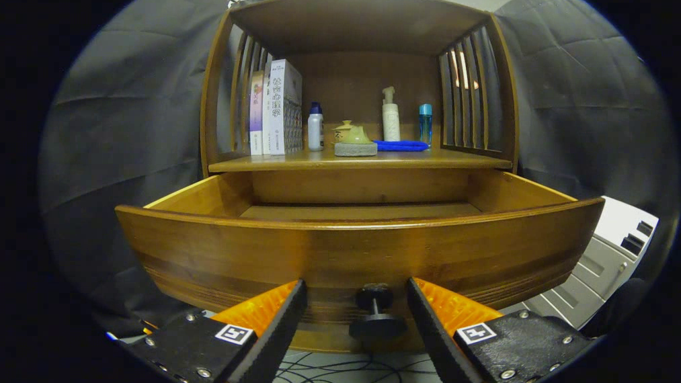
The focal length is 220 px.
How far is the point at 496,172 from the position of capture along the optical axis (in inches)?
12.74

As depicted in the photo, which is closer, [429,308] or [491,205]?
[429,308]

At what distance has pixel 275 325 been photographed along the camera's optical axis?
0.08 meters

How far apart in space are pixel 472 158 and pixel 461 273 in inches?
10.98

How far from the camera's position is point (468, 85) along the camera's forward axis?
402 millimetres

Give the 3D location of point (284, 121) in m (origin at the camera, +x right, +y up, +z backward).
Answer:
(-0.122, 0.173, -0.443)

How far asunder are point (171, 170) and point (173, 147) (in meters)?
0.11

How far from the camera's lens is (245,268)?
146 mm

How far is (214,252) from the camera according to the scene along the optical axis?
0.477 feet

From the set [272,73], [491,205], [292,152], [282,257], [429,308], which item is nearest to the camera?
[429,308]

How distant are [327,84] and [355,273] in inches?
25.07

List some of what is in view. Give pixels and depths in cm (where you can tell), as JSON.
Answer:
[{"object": "white cabinet", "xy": [605, 261]}, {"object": "blue cloth", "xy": [401, 146], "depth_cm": 48.0}, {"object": "white pump bottle", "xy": [390, 116], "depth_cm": 54.0}, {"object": "wooden drawer", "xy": [357, 254], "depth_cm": 13.6}, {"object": "blue tube", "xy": [425, 123], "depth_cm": 52.9}, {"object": "blue cap", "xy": [316, 109], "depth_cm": 50.7}]

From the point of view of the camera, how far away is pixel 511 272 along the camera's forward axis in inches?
5.30

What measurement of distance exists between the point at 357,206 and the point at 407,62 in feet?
1.79

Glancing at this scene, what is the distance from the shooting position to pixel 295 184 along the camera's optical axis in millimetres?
459

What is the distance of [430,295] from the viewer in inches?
4.44

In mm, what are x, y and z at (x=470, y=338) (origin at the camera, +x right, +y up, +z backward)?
(48, -66, -54)
